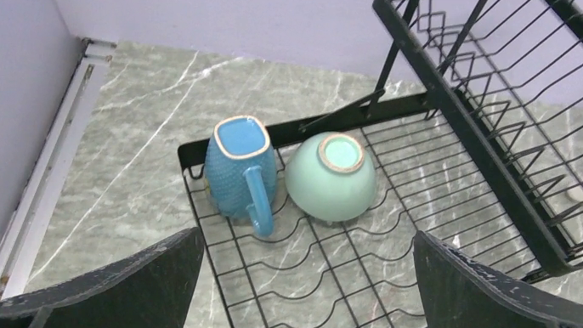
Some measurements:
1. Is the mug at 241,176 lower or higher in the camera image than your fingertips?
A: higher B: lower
A: higher
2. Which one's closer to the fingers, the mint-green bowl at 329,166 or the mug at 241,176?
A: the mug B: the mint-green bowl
A: the mug
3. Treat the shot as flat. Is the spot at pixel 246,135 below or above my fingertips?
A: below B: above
B: above
